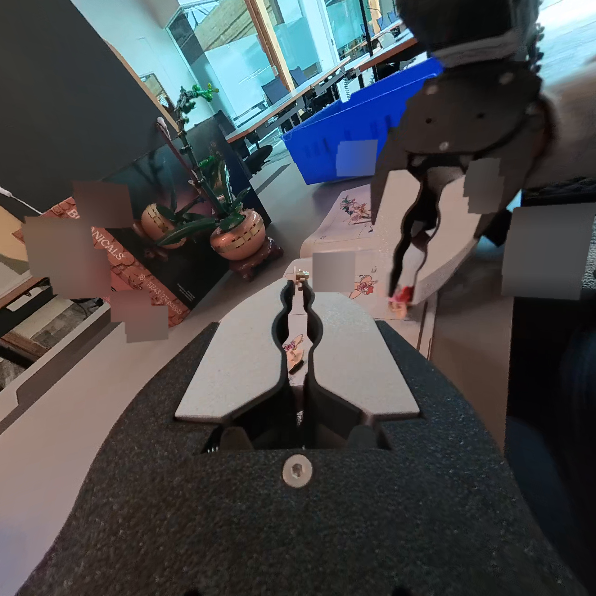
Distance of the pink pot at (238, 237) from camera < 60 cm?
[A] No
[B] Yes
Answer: B
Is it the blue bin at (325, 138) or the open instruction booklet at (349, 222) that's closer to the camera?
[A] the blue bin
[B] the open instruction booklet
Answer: B
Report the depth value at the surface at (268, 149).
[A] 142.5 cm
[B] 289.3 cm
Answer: B
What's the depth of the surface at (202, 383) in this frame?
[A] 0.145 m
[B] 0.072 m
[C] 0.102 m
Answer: B
